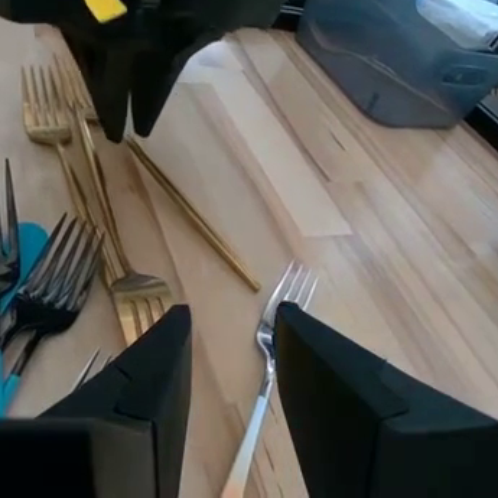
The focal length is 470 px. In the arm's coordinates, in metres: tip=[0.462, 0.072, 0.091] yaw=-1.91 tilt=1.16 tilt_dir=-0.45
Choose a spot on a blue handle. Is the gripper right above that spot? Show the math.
Blue handle: at (33, 236)
Where the gripper would land: (155, 472)
Gap right in the picture ≈ -0.070 m
Gap up in the picture ≈ 0.105 m
Picture right, in the arm's axes = (cos(yaw), sin(yaw)) = (cos(-1.91), sin(-1.91)) = (-0.333, -0.943)
Picture up, in the arm's axes = (-sin(yaw), cos(yaw)) = (0.943, -0.333)
Move = gap right * picture right + gap up * picture up = -0.070 * (-0.333, -0.943) + 0.105 * (0.943, -0.333) = (0.122, 0.031) m
New position = tip + move = (0.462, 0.072) + (0.122, 0.031) = (0.584, 0.103) m
Length of the move = sqrt(0.122^2 + 0.031^2) = 0.126 m
Lined up (within 0.02 m)? 0.126 >= 0.02, so no
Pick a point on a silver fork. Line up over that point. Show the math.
Silver fork: at (298, 283)
Where the gripper would land: (155, 472)
Gap right in the picture ≈ 0.076 m
Gap up in the picture ≈ 0.109 m
Picture right, in the arm's axes = (cos(yaw), sin(yaw)) = (cos(-1.91), sin(-1.91)) = (-0.333, -0.943)
Picture up, in the arm's axes = (-sin(yaw), cos(yaw)) = (0.943, -0.333)
Move = gap right * picture right + gap up * picture up = 0.076 * (-0.333, -0.943) + 0.109 * (0.943, -0.333) = (0.077, -0.108) m
New position = tip + move = (0.462, 0.072) + (0.077, -0.108) = (0.539, -0.036) m
Length of the move = sqrt(0.077^2 + (-0.108)^2) = 0.133 m
Lined up before moving (within 0.02 m)? 0.133 >= 0.02, so no
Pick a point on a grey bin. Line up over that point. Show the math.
Grey bin: at (416, 80)
Where the gripper would land: (155, 472)
Gap right in the picture ≈ 0.200 m
Gap up in the picture ≈ 0.323 m
Picture right, in the arm's axes = (cos(yaw), sin(yaw)) = (cos(-1.91), sin(-1.91)) = (-0.333, -0.943)
Picture up, in the arm's axes = (-sin(yaw), cos(yaw)) = (0.943, -0.333)
Move = gap right * picture right + gap up * picture up = 0.200 * (-0.333, -0.943) + 0.323 * (0.943, -0.333) = (0.238, -0.296) m
New position = tip + move = (0.462, 0.072) + (0.238, -0.296) = (0.700, -0.224) m
Length of the move = sqrt(0.238^2 + (-0.296)^2) = 0.380 m
Lined up before moving (within 0.02 m)? 0.380 >= 0.02, so no
